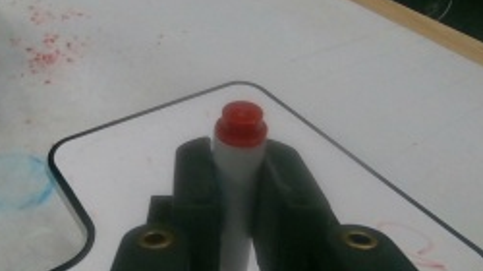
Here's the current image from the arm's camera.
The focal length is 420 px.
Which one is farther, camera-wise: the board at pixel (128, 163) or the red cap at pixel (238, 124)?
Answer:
the board
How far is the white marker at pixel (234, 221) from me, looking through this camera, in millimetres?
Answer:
95 millimetres
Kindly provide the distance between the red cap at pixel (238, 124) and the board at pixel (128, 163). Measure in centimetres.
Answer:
16.1 centimetres
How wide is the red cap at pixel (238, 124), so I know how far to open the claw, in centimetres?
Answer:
1.0 centimetres
